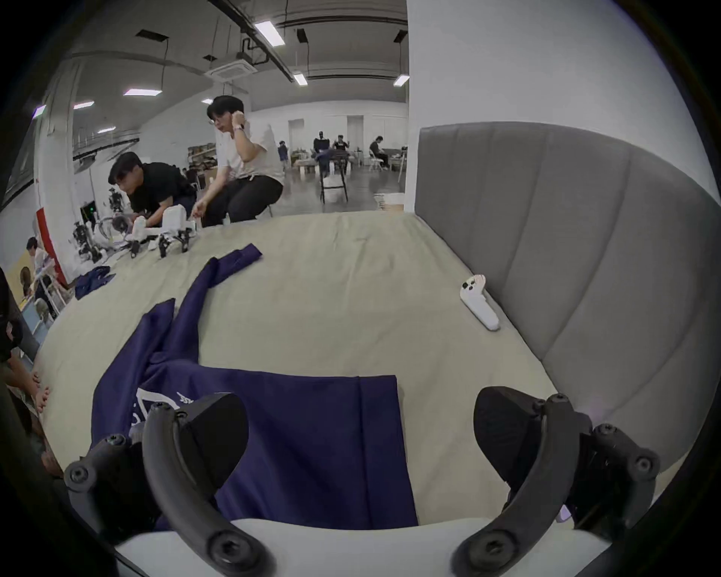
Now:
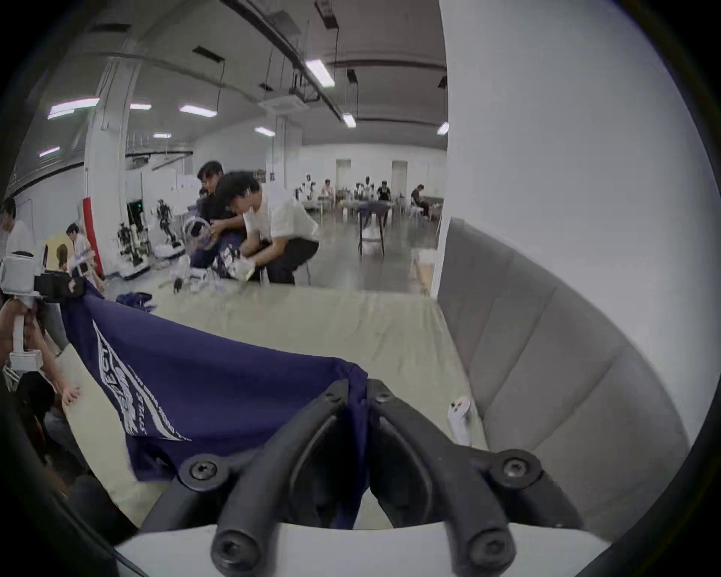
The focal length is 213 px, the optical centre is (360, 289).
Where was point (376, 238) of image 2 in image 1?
[338, 185]
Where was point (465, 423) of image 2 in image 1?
[486, 301]
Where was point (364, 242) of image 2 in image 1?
[326, 190]
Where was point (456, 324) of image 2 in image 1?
[442, 222]
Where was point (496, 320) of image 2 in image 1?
[491, 187]
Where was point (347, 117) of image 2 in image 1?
[297, 76]
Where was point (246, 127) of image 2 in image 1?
[192, 102]
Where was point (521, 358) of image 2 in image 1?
[532, 206]
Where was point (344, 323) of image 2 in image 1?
[319, 236]
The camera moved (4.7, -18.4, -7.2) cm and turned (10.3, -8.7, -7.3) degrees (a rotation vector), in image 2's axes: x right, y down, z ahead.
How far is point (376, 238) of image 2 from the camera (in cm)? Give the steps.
Match in image 1: (338, 185)
Lens distortion: too large to triangulate
Depth by eye: about 302.2 cm
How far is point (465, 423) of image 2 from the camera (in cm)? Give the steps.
Match in image 1: (486, 301)
Lens distortion: too large to triangulate
Depth by eye: about 38.9 cm
